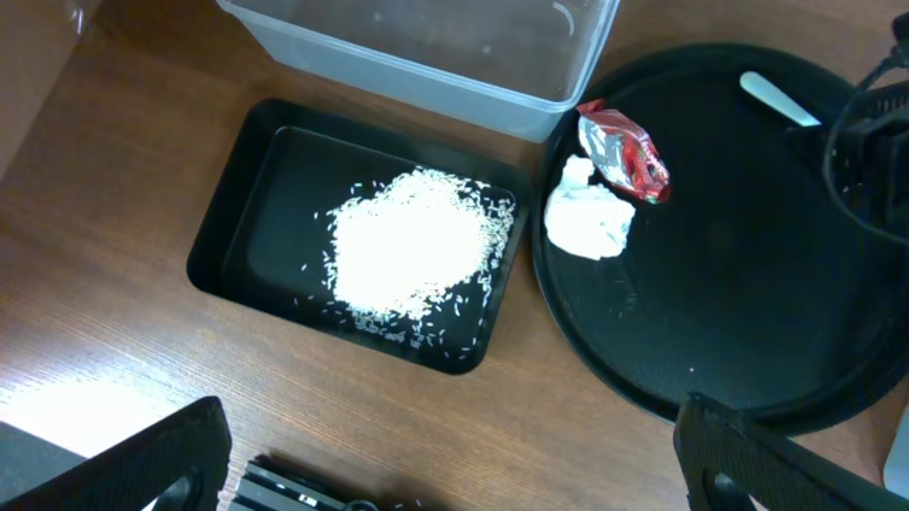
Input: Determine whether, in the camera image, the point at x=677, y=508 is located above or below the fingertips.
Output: below
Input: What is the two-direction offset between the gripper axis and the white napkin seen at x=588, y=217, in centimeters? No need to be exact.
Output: right 12 cm, down 8 cm
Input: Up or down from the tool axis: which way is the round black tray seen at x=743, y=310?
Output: down
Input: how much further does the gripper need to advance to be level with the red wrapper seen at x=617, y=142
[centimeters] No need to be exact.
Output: 34 cm
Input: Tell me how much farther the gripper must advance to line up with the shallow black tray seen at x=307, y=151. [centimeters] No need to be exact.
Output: 38 cm
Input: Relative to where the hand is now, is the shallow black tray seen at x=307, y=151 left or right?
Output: left
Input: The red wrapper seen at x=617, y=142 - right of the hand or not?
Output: yep
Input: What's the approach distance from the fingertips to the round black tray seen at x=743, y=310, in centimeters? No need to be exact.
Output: 28 cm
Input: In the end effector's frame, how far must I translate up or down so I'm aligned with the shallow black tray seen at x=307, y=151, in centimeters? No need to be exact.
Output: down 3 cm
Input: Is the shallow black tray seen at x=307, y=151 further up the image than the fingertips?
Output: yep
